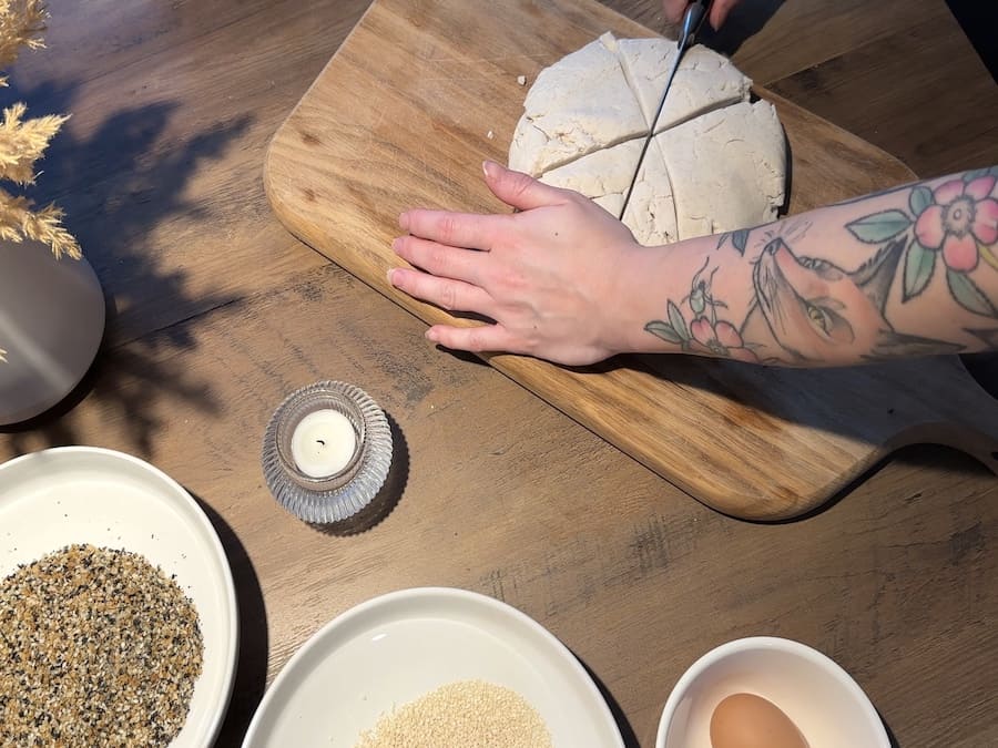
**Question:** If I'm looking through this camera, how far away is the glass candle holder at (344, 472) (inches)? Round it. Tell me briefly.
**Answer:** From the lens, the glass candle holder at (344, 472) is about 22 inches away.

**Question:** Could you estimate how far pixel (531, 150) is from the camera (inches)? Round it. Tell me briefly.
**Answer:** The estimated depth of pixel (531, 150) from the camera is 24 inches.

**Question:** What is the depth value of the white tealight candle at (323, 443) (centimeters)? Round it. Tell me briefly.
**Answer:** The estimated depth of the white tealight candle at (323, 443) from the camera is 58 centimeters.

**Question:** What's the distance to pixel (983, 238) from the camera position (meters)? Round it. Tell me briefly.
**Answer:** Relative to the camera, pixel (983, 238) sits at a depth of 0.42 meters.

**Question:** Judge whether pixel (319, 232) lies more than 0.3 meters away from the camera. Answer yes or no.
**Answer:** yes

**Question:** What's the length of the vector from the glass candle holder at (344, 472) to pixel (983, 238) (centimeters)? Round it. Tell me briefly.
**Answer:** The 3D distance between the glass candle holder at (344, 472) and pixel (983, 238) comes to 36 centimeters.

